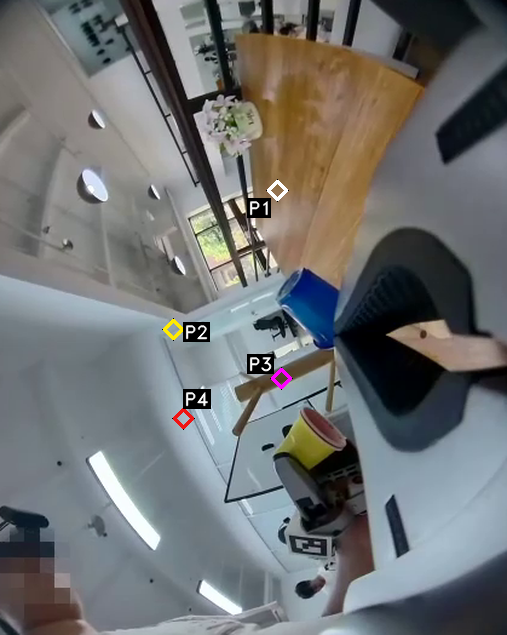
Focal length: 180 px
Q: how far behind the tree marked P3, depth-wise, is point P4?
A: around 209 cm
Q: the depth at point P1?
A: around 60 cm
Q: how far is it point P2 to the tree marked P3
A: around 254 cm
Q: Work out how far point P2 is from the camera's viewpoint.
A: around 245 cm
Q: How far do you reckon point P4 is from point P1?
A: around 277 cm
